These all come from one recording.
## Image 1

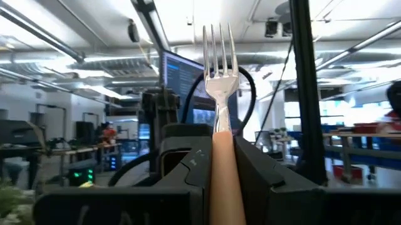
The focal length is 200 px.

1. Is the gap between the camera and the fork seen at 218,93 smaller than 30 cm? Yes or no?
yes
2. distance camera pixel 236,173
It's roughly 8.8 cm from the lens.
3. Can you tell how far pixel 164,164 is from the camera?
Pixel 164,164 sits about 16.9 cm away.
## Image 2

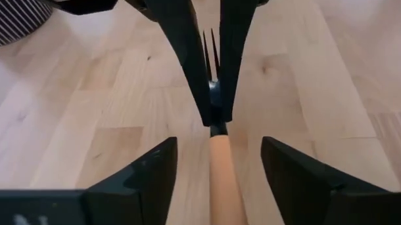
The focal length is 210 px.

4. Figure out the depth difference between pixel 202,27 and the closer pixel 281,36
3.5 cm behind.
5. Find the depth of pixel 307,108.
17.5 cm from the camera.
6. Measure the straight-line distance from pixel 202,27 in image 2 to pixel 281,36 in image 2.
Somewhere around 9.5 cm.
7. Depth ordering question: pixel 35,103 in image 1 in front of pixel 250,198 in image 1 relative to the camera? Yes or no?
no
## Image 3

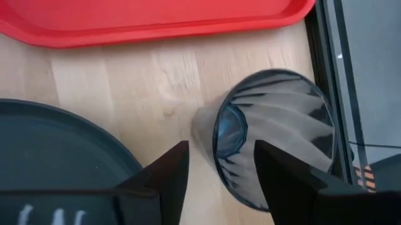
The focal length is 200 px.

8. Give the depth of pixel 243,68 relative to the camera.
Depth: 22.7 cm.
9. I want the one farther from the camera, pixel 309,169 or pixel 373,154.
My answer is pixel 373,154.
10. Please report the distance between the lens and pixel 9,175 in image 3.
Roughly 16.6 cm from the viewpoint.
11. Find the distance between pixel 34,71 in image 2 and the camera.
Roughly 27.5 cm from the viewpoint.
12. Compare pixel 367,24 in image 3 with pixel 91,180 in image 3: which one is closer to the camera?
Closer: pixel 91,180 in image 3
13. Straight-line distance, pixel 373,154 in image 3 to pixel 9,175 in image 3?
Best guess: 38.9 cm.
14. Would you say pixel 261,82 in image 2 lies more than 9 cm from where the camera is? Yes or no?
yes
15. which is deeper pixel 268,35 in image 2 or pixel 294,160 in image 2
Looks like pixel 268,35 in image 2.
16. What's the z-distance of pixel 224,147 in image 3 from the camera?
20.9 cm from the camera.
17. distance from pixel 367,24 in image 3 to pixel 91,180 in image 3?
I'd say 36.5 cm.
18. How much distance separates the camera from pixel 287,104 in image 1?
476.7 cm, roughly.
